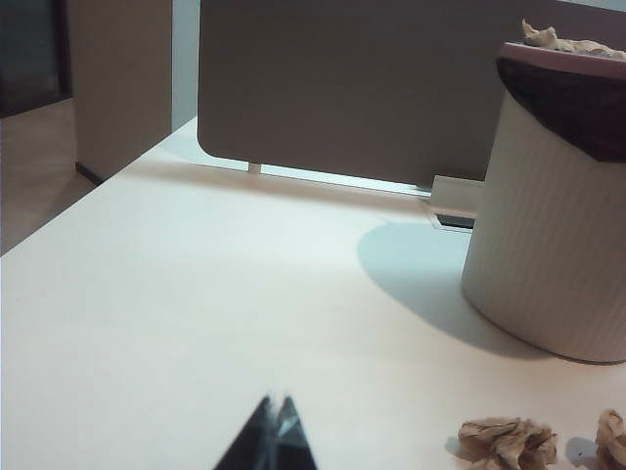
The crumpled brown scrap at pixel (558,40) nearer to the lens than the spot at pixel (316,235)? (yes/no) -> yes
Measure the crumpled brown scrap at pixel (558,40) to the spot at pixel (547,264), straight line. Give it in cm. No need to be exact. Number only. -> 24
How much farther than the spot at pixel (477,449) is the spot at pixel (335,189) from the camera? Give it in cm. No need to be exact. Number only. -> 50
